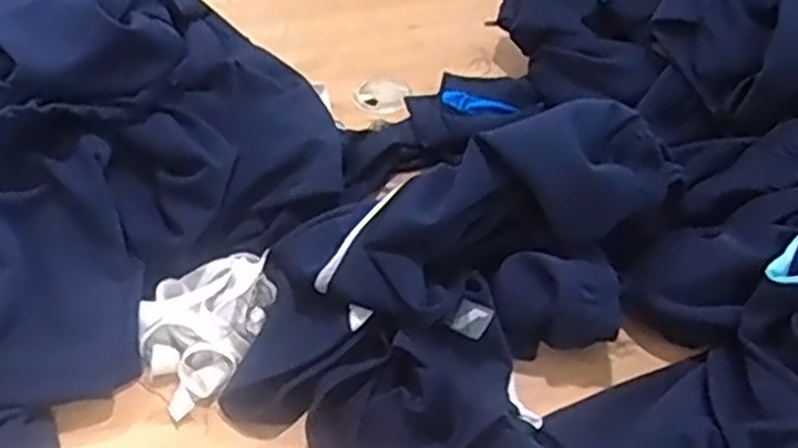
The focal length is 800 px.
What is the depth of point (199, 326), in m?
0.597
